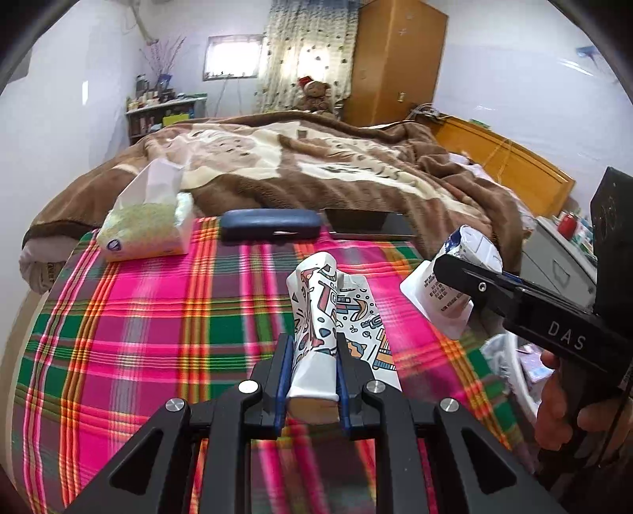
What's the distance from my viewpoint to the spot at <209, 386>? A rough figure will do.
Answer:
18 cm
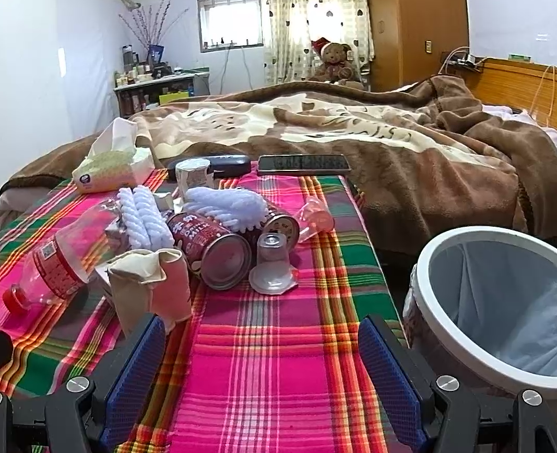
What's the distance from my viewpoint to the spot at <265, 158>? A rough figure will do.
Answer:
58 cm
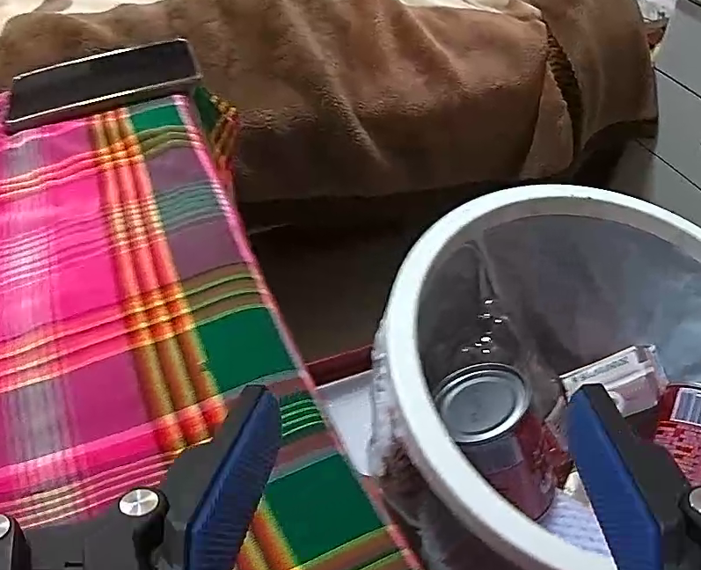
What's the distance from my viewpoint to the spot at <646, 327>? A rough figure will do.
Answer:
32 cm
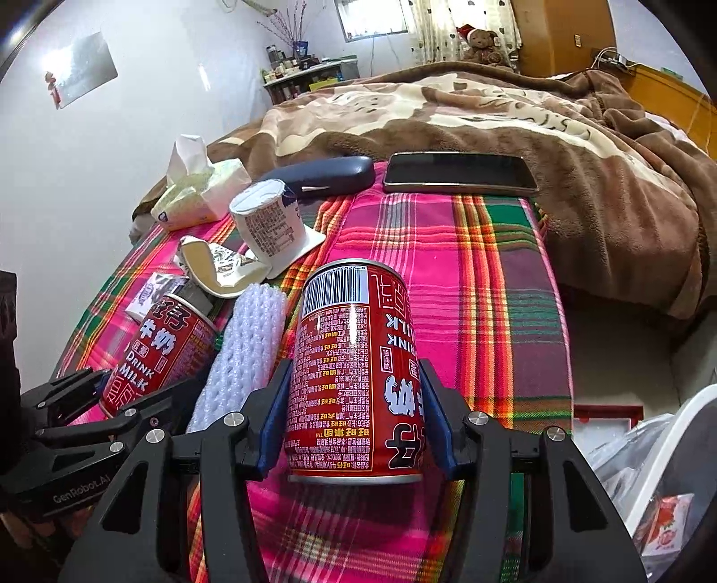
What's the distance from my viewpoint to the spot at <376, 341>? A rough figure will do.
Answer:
9 cm
